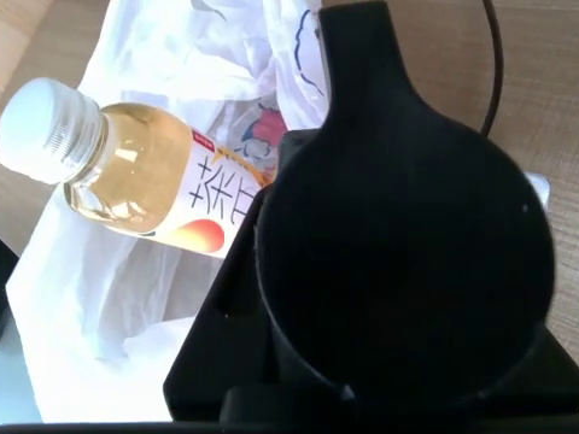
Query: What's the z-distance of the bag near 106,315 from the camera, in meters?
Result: 0.34
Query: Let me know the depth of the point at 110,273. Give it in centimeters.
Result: 35
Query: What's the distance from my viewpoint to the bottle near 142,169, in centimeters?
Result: 18
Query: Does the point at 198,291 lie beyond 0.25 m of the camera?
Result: yes
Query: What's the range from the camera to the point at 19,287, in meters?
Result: 0.30
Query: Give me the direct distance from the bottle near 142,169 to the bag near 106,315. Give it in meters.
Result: 0.21
